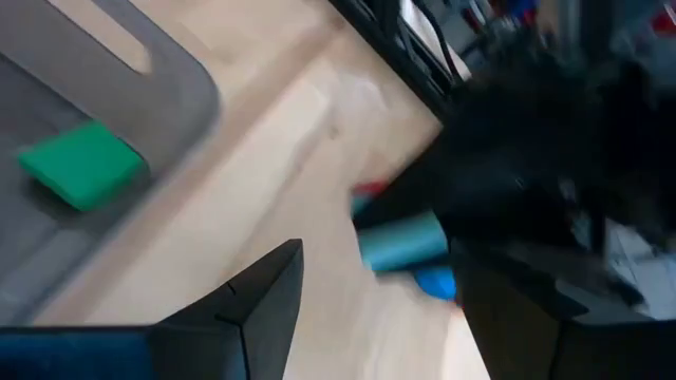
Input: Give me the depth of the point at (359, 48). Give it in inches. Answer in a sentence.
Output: The camera is separated from the point at (359, 48) by 15.0 in.
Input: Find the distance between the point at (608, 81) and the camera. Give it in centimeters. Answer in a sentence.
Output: The point at (608, 81) sits 9.9 cm from the camera.
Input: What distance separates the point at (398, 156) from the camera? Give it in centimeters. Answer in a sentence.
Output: In this image, the depth of the point at (398, 156) is roughly 35.4 cm.
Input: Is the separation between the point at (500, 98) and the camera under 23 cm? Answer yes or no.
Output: Yes.
